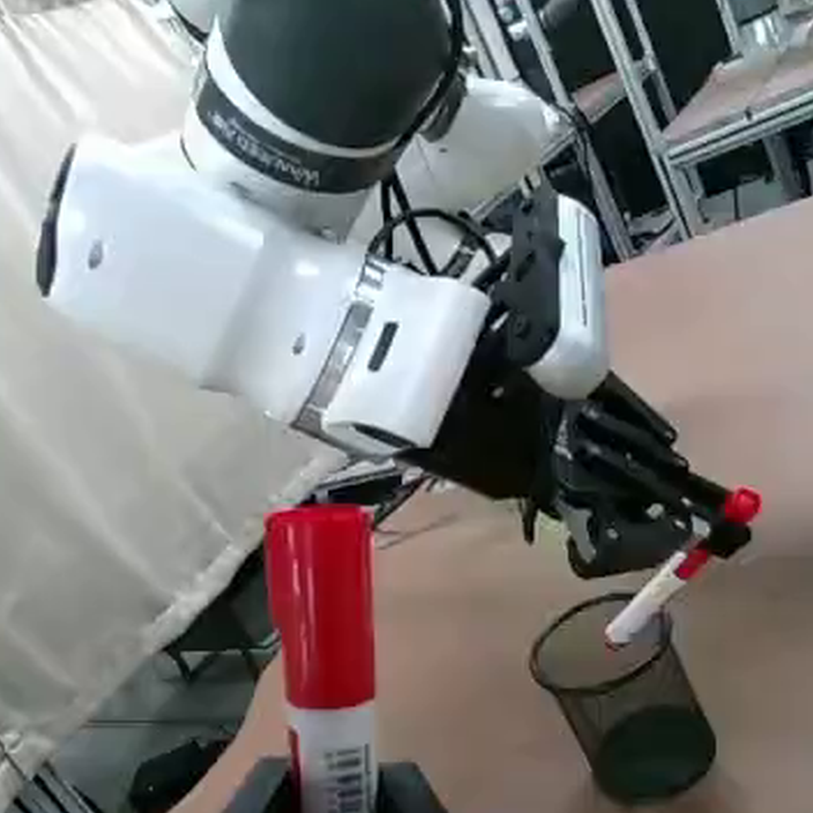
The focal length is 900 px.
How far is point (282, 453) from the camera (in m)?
1.861
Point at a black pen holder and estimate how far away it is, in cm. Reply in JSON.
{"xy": [627, 698], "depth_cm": 52.0}
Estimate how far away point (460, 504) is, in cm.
105.8
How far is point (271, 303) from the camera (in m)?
0.390
